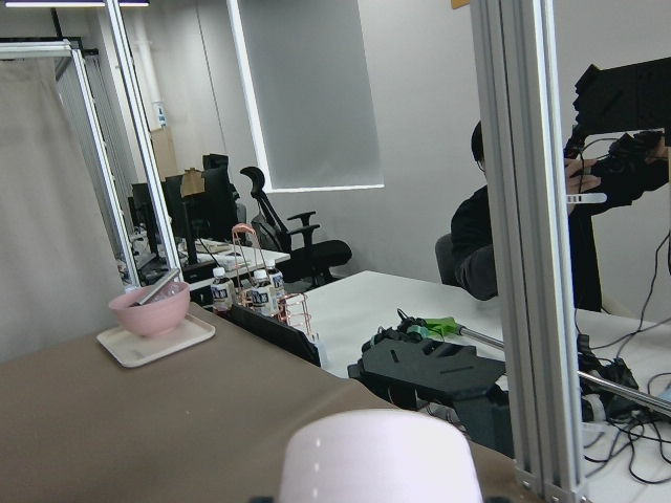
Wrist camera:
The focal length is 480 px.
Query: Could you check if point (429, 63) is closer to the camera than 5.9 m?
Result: Yes.
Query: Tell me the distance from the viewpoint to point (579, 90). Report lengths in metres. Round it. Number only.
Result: 0.9
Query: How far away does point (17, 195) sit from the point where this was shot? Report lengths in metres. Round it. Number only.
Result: 1.7
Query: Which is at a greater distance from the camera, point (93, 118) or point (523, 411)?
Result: point (93, 118)
